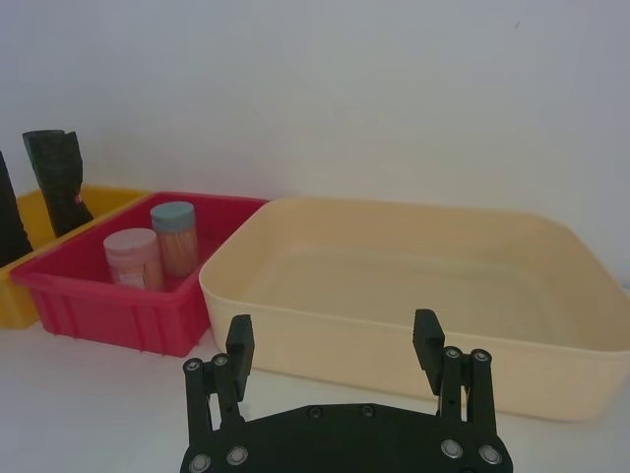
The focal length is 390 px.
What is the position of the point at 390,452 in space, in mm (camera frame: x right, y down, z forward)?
(19, 56, 99)

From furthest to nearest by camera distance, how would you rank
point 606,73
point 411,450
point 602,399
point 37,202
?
point 37,202 > point 606,73 > point 602,399 > point 411,450

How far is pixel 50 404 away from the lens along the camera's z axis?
30.7 cm

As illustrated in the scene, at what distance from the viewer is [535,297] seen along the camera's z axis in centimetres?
43.9

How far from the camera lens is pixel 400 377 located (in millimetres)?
304

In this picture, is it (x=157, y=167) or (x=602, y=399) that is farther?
(x=157, y=167)

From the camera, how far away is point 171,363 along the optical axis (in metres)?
0.350

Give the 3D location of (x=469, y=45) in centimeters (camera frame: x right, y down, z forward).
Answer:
(16.8, -20.8, 42.1)

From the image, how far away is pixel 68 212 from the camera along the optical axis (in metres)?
0.497

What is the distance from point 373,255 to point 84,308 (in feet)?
1.105

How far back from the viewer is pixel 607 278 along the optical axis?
13.22 inches

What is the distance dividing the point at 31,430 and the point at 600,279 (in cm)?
48.5

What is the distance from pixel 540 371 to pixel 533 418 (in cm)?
5.4

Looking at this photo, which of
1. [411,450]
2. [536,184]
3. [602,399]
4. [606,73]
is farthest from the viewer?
[536,184]

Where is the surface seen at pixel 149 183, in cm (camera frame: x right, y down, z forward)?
(-24.8, -7.7, 57.6)

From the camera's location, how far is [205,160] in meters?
0.542

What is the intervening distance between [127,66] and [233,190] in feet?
0.696

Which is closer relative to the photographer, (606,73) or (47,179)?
(606,73)

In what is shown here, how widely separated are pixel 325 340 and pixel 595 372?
7.30 inches

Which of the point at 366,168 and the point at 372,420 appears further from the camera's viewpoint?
the point at 366,168

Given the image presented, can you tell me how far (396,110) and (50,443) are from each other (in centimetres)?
45.6

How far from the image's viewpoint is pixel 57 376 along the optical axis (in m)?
0.333

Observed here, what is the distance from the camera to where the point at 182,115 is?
20.58 inches
